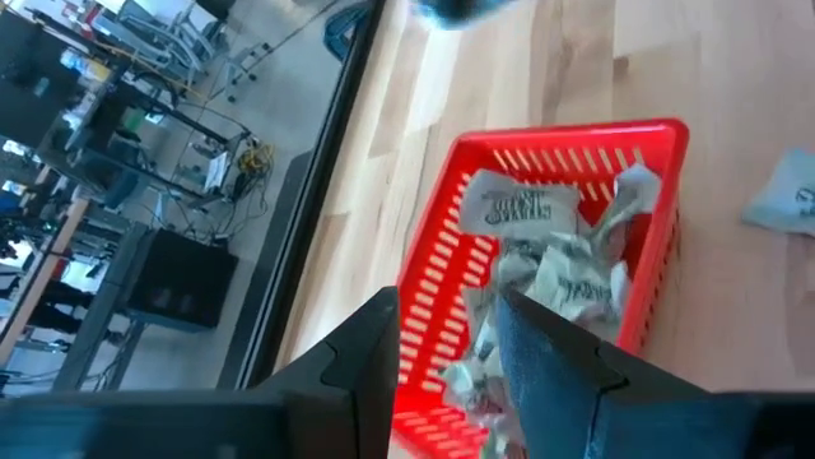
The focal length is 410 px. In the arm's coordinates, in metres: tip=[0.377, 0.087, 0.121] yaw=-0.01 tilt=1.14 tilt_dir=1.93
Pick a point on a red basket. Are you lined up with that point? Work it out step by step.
Red basket: at (578, 154)
Going straight down, the gripper lands at: (598, 401)
Error right in the image ≈ 0.034 m, after correcting for the viewing angle (in raw pixels, the point is left of the landing spot)
Error up in the image ≈ 0.089 m
Image right, in the arm's axes = (cos(yaw), sin(yaw)) = (cos(-0.01), sin(-0.01)) = (1.000, -0.010)
Image up, in the arm's axes = (-sin(yaw), cos(yaw)) = (0.010, 1.000)
Move = error right × image right + error up × image up = 0.034 × (1.000, -0.010) + 0.089 × (0.010, 1.000) = (0.035, 0.089) m
Goal = tip + move = (0.377, 0.087) + (0.035, 0.089) = (0.412, 0.176) m
Distance to move = √(0.035² + 0.089²) = 0.096 m
Lined up (within 0.02 m)? 0.096 ≥ 0.02, so no
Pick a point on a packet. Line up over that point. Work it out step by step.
Packet: at (779, 211)
Going straight down, the gripper lands at: (598, 401)
Error right in the image ≈ 0.089 m
Error up in the image ≈ 0.052 m
Image right, in the arm's axes = (cos(yaw), sin(yaw)) = (cos(-0.01), sin(-0.01)) = (1.000, -0.010)
Image up, in the arm's axes = (-sin(yaw), cos(yaw)) = (0.010, 1.000)
Move = error right × image right + error up × image up = 0.089 × (1.000, -0.010) + 0.052 × (0.010, 1.000) = (0.090, 0.051) m
Goal = tip + move = (0.377, 0.087) + (0.090, 0.051) = (0.467, 0.138) m
Distance to move = √(0.090² + 0.051²) = 0.103 m
Lined up already (within 0.02 m)? 0.103 ≥ 0.02, so no
